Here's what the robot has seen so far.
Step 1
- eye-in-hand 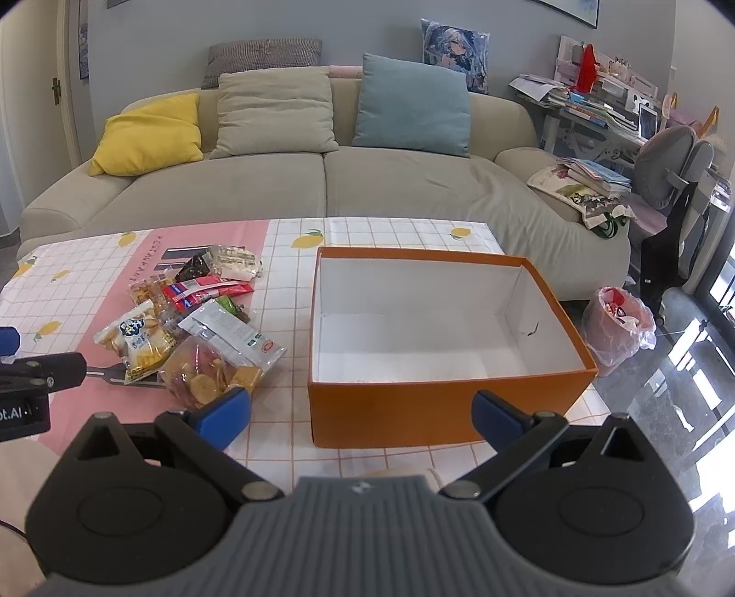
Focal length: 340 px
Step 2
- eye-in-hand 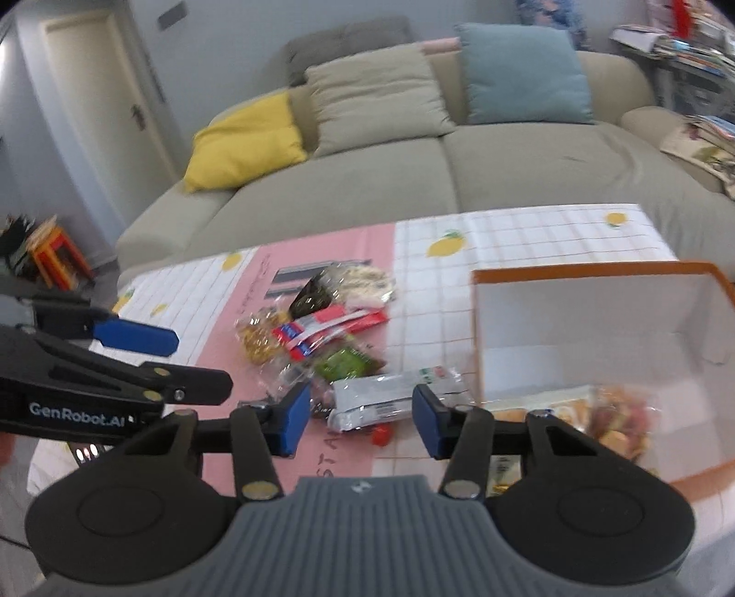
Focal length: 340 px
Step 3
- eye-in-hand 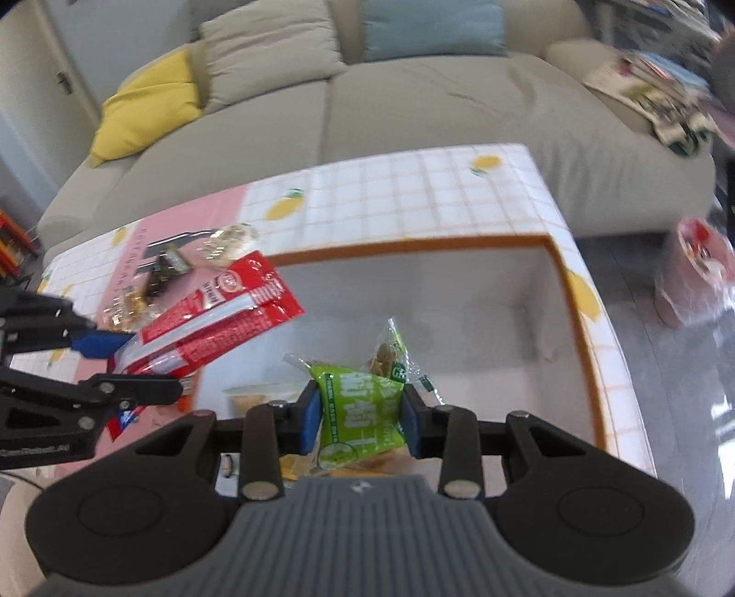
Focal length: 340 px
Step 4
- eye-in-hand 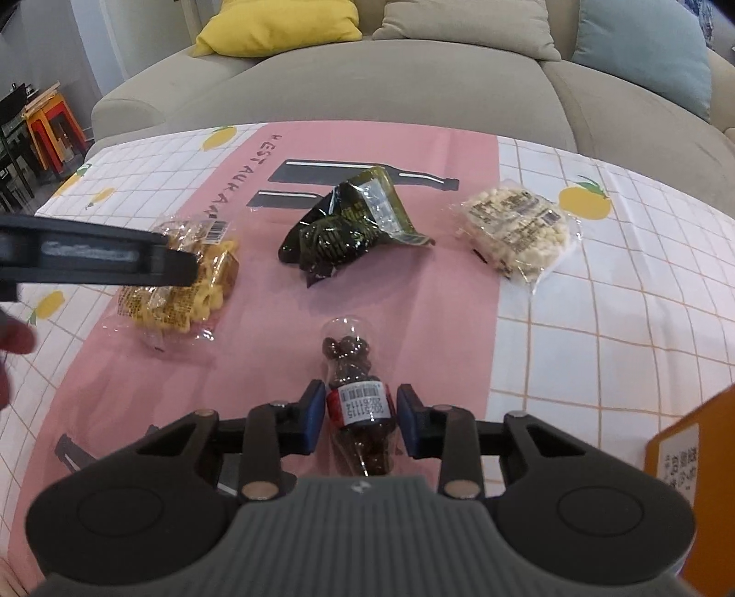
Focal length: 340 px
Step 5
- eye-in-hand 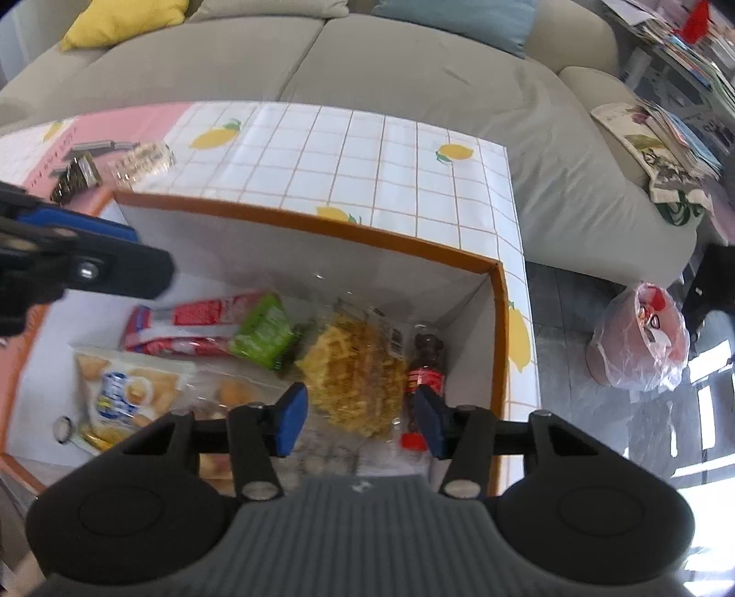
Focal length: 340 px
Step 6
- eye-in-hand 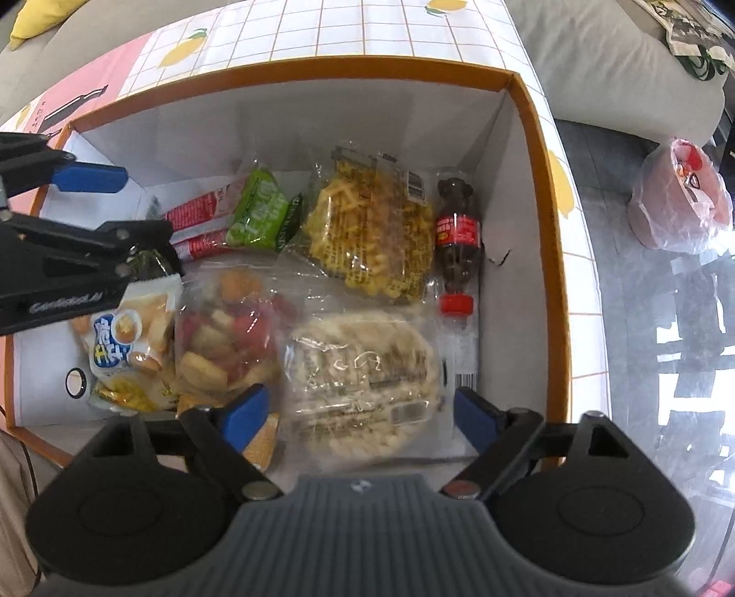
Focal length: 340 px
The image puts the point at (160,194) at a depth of 0.243 m.
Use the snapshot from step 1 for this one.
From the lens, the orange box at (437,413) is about 0.304 m away.
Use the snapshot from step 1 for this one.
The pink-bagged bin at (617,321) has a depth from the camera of 0.766 m.
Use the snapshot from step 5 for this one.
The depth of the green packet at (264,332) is 0.244 m.
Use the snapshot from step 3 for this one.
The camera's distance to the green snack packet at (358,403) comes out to 0.131 m.
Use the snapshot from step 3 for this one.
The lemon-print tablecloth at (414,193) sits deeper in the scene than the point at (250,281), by 0.304 m.
